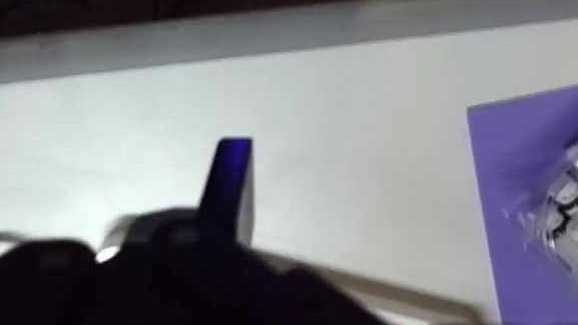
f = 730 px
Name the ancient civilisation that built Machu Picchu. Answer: Machu Picchu was built by the Inca civilisation in the 15th century.
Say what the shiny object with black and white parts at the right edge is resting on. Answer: A flat purple sheet or mat
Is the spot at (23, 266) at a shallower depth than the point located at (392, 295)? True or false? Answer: True.
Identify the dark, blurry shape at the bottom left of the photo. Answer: It looks like part of the robot's own gripper.
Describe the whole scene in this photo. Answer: A pale, brightly lit surface fills most of the view, with a dark band beyond its far edge. A dark, blurry gripper reaches in from the bottom left. On the right is a flat purple sheet or mat with a shiny, clear-looking object with black and white parts on it, cut off by the edge of the photo.
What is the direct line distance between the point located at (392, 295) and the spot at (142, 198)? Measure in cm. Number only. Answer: 21.5
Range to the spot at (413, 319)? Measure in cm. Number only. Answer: 61.0
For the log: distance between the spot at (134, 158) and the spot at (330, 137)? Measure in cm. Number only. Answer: 15.2
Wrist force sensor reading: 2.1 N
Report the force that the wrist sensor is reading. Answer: 2.1 N
